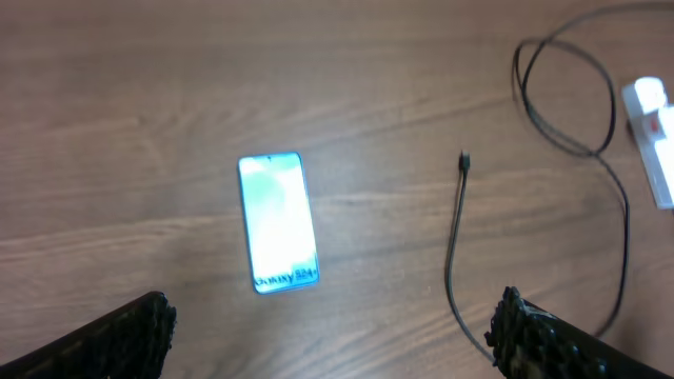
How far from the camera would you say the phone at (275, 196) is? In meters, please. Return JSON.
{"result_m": 0.40}

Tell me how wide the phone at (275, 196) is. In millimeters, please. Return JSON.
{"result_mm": 75}

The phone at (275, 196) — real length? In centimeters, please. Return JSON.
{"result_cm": 16}

